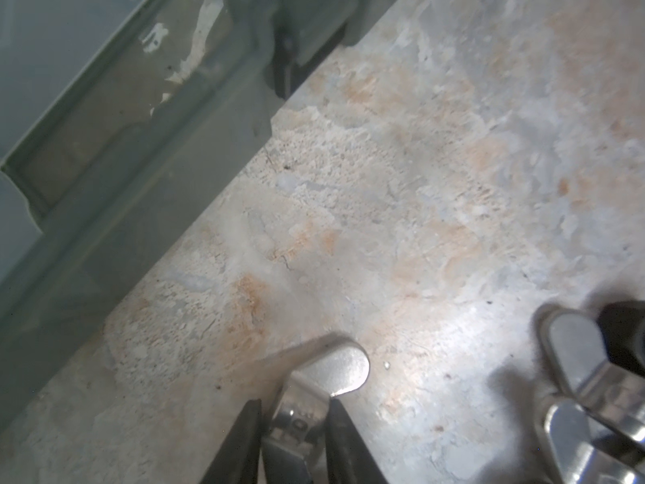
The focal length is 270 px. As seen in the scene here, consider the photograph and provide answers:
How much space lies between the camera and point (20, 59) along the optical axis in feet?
0.24

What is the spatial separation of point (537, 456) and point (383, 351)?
65 millimetres

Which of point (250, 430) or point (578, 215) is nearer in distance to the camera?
point (250, 430)

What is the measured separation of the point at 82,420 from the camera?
89 millimetres

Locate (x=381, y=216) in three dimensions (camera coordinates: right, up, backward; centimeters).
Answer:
(2.1, 0.8, -10.2)

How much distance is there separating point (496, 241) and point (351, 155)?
0.06 m

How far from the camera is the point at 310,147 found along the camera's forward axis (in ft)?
0.33

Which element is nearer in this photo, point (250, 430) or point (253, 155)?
point (250, 430)

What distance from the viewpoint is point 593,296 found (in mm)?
107

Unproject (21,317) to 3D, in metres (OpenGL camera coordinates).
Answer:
(-0.064, -0.015, -0.049)

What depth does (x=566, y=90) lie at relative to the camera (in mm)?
110

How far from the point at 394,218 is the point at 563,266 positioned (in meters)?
0.06

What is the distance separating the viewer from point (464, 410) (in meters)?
0.10

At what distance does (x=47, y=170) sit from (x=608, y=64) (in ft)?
0.67

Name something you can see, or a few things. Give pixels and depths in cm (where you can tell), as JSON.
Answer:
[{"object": "table", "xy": [464, 168], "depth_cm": 10.6}, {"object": "organiser case", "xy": [87, 234]}]

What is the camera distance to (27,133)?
0.08 metres

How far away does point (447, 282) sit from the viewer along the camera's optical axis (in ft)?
0.34
